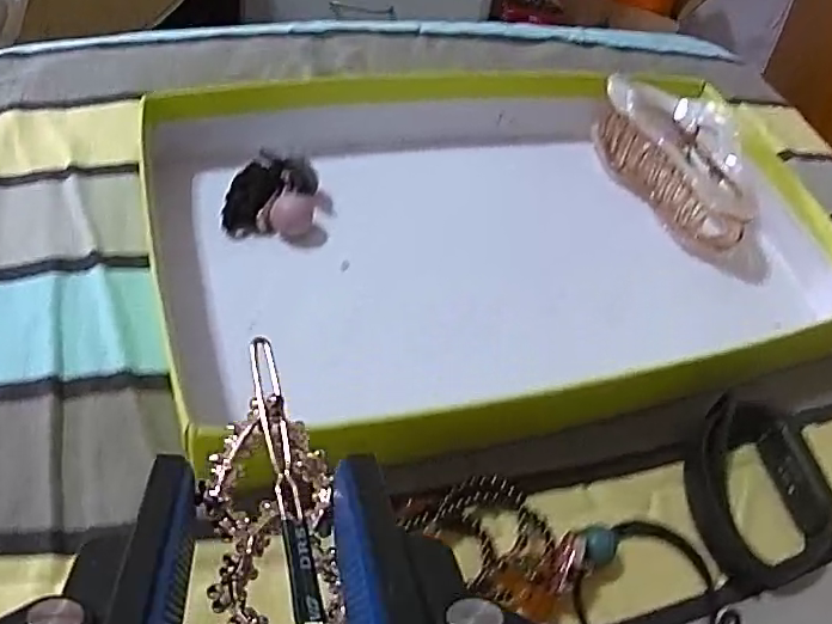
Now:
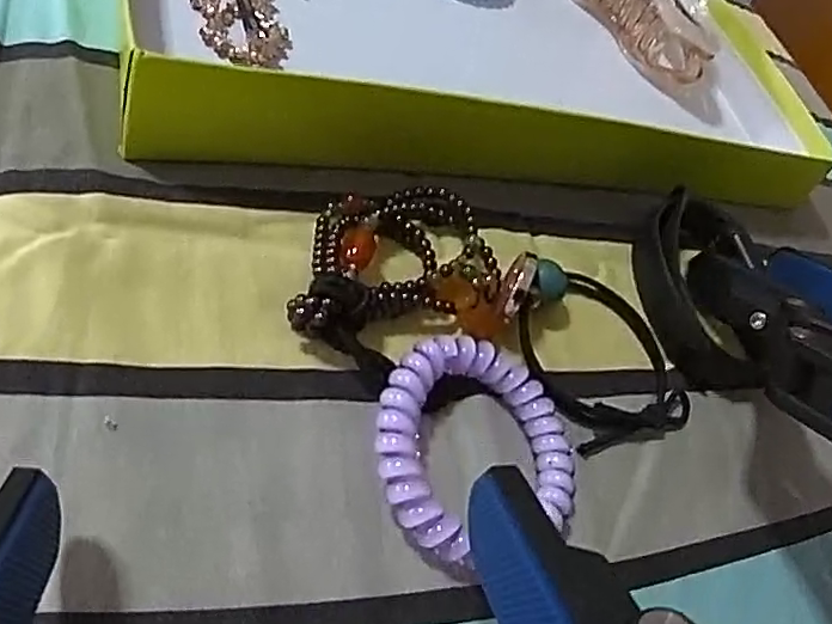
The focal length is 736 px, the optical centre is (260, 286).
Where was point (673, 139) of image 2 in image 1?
[719, 357]
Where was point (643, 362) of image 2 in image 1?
[696, 588]
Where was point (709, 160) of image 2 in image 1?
[756, 358]
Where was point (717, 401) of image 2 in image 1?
[771, 602]
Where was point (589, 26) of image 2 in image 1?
[626, 203]
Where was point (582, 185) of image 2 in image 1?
[632, 412]
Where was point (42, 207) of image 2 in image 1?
hidden
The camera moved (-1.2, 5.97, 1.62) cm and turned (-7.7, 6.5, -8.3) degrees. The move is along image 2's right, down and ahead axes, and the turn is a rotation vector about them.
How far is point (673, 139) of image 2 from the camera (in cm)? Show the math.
In image 1: (719, 357)
Lens distortion: too large to triangulate
Depth: about 20.2 cm
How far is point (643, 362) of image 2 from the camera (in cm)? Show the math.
In image 1: (696, 588)
Lens distortion: too large to triangulate
Depth: about 18.9 cm
